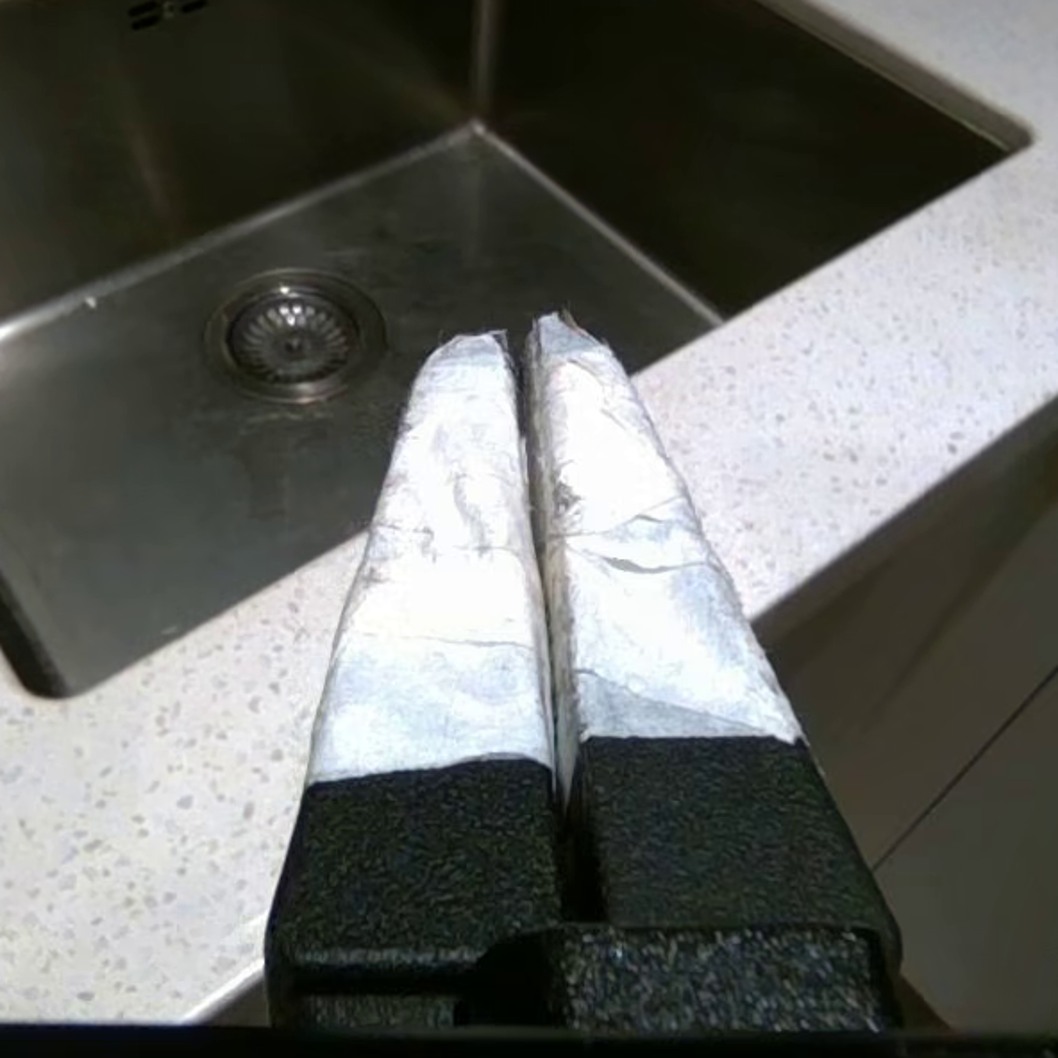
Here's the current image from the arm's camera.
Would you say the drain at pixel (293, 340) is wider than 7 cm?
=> Yes.
